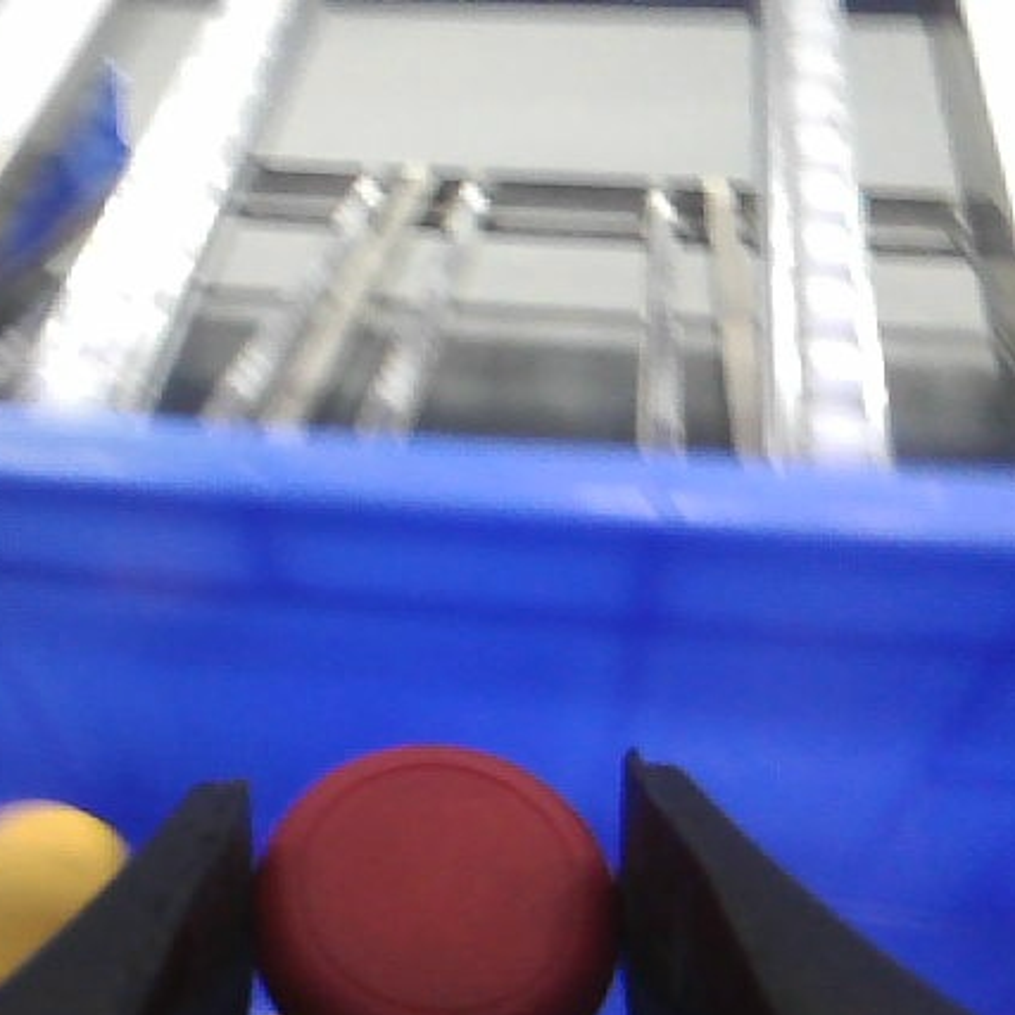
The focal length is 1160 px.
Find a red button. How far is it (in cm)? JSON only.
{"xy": [433, 890], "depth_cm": 10.6}
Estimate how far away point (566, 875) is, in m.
0.108
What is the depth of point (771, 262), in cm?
45.7
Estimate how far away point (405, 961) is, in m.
0.102
